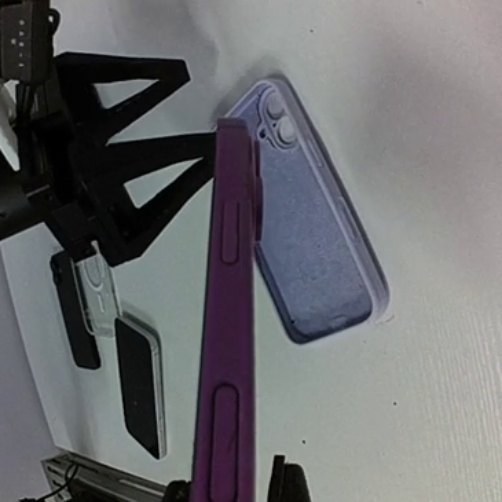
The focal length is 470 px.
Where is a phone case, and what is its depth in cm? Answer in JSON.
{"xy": [319, 267], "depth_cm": 26.6}
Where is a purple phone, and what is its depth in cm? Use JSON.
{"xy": [222, 491], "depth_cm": 6.6}
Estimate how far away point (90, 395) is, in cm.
59.5
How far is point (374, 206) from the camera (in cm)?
23.2
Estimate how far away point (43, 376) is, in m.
0.76
